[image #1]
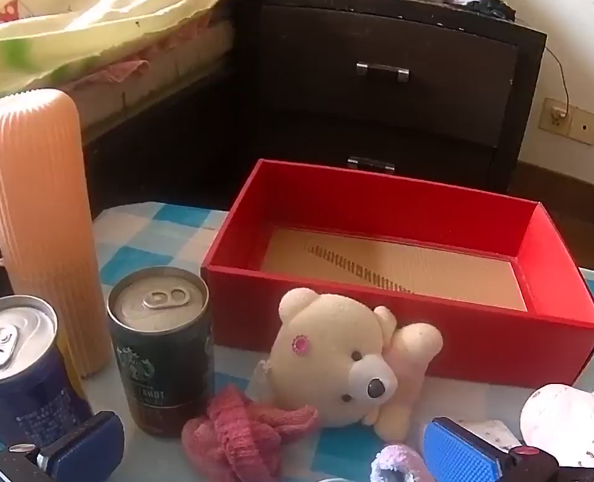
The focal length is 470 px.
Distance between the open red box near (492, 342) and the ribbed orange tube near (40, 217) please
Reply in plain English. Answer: Measured point to point, the open red box near (492, 342) and the ribbed orange tube near (40, 217) are 28.3 cm apart.
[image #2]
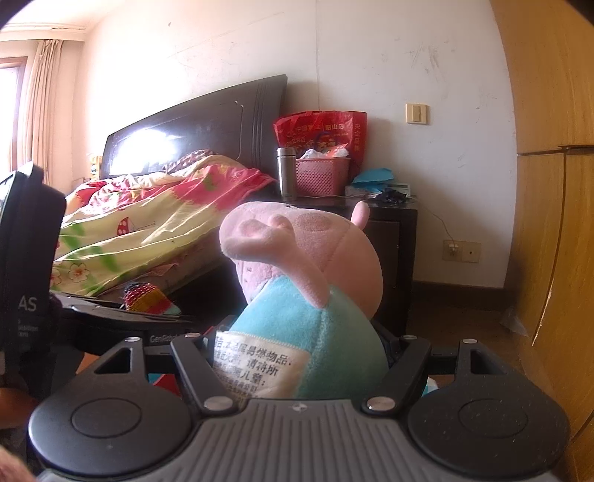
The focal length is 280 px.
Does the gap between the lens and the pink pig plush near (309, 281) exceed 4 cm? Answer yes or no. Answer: Yes
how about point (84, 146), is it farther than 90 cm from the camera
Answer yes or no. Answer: Yes
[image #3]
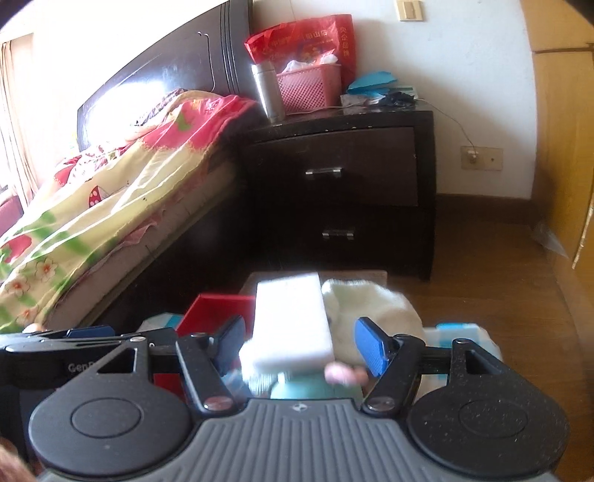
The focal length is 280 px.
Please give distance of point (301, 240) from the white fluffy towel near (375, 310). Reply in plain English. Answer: The Euclidean distance from point (301, 240) to the white fluffy towel near (375, 310) measures 57.1 cm.
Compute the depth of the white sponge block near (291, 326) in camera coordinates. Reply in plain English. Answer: Relative to the camera, the white sponge block near (291, 326) sits at a depth of 20.3 cm.
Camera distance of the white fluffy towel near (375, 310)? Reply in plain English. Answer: From the viewpoint of this photo, the white fluffy towel near (375, 310) is 26.7 cm away.
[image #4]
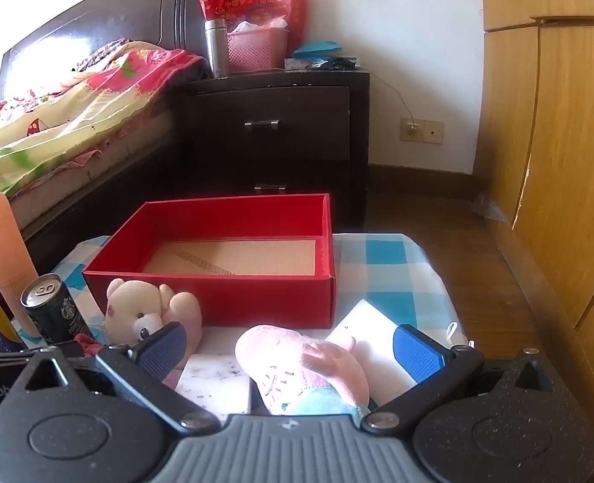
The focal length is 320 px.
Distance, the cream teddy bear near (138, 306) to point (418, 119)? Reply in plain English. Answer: Going straight from the cream teddy bear near (138, 306) to point (418, 119) covers 112.1 cm.
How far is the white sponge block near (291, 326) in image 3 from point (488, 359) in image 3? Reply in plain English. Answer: The estimated distance from point (488, 359) in image 3 to the white sponge block near (291, 326) in image 3 is 15.0 cm.
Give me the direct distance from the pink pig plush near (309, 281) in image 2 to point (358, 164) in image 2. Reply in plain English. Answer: The straight-line distance between the pink pig plush near (309, 281) in image 2 and point (358, 164) in image 2 is 104.0 cm.
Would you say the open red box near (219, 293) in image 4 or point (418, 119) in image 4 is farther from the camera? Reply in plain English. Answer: Of the pair the open red box near (219, 293) in image 4 and point (418, 119) in image 4, the one farther out is point (418, 119) in image 4.
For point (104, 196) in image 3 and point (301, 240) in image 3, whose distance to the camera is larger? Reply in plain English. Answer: Seen from the camera, of point (104, 196) in image 3 and point (301, 240) in image 3 the further one is point (301, 240) in image 3.
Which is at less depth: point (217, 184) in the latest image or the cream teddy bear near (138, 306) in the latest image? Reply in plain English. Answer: Depth-wise, of point (217, 184) in the latest image and the cream teddy bear near (138, 306) in the latest image, the nearer is the cream teddy bear near (138, 306) in the latest image.
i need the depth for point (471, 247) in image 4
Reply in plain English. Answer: The z-distance from the camera to point (471, 247) in image 4 is 88.2 cm.
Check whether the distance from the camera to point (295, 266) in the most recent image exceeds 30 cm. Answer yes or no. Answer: Yes
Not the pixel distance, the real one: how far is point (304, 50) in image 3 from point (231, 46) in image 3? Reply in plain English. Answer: distance from point (304, 50) in image 3 to point (231, 46) in image 3 is roughly 26.8 cm
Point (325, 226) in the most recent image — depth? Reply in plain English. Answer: Measured from the camera, point (325, 226) in the most recent image is 36.1 cm away.
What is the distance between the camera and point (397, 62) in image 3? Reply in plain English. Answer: Point (397, 62) in image 3 lies at roughly 72.8 cm from the camera.
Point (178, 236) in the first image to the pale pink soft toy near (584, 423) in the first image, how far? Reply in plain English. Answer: As the crow flies, point (178, 236) in the first image to the pale pink soft toy near (584, 423) in the first image is 37.3 cm.
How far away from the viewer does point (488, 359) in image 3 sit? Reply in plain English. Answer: The estimated depth of point (488, 359) in image 3 from the camera is 7.0 cm.
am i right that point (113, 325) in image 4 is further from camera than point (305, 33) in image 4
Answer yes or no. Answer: No
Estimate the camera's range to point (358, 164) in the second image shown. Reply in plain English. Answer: The z-distance from the camera to point (358, 164) in the second image shown is 103.2 cm.
